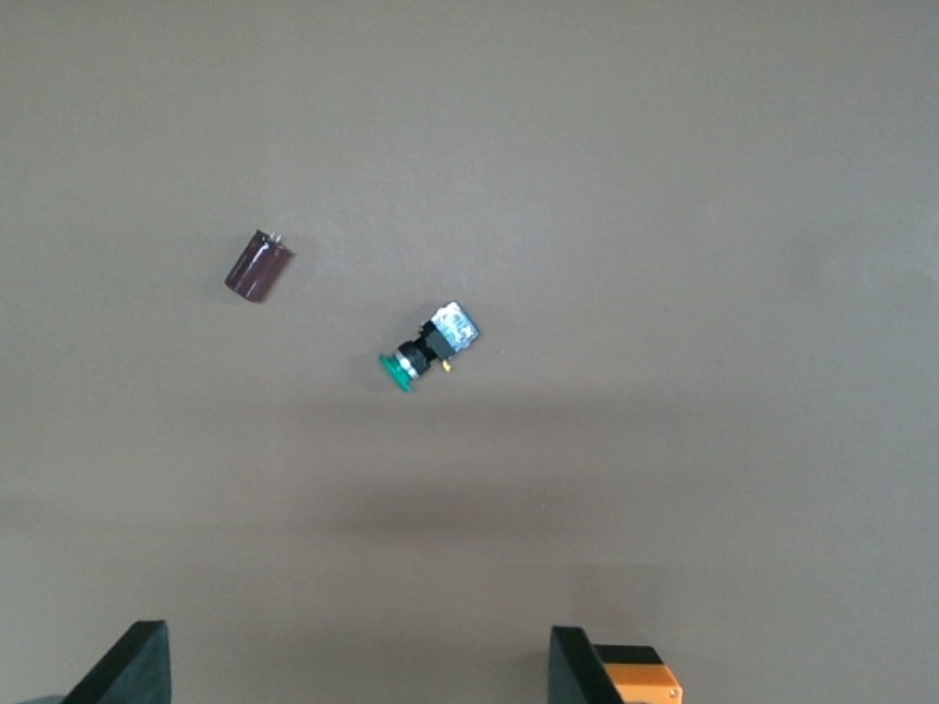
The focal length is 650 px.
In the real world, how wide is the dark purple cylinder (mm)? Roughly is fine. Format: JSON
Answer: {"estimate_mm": 32}
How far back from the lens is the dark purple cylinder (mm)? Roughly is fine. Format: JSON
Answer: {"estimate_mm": 510}
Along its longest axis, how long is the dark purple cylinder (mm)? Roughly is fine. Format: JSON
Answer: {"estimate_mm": 56}
